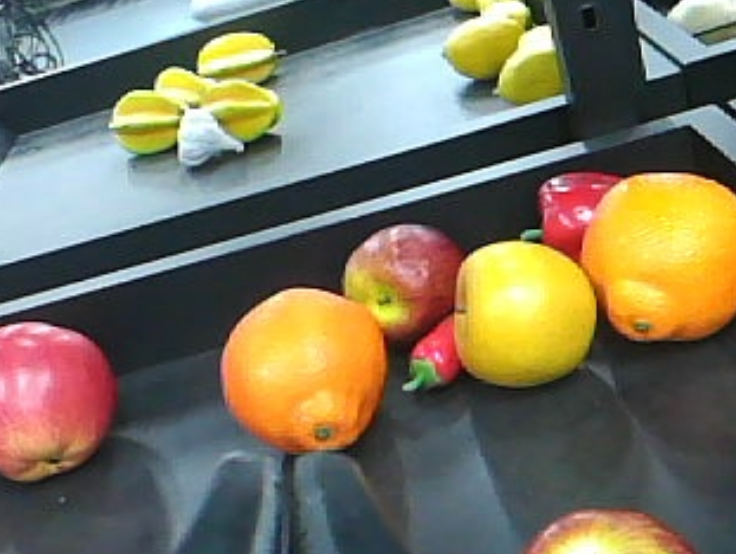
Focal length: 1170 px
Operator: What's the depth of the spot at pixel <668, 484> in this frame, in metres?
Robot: The spot at pixel <668, 484> sits about 0.573 m away.
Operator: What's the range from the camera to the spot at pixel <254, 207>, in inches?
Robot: I'd say 36.0 in.
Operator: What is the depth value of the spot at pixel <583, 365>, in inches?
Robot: It's about 27.1 in away.
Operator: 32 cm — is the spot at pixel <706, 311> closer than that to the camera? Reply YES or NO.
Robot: NO.
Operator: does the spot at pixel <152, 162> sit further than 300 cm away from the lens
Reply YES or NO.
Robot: NO.
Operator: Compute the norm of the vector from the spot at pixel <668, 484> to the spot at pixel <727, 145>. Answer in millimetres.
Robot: It's about 260 mm.
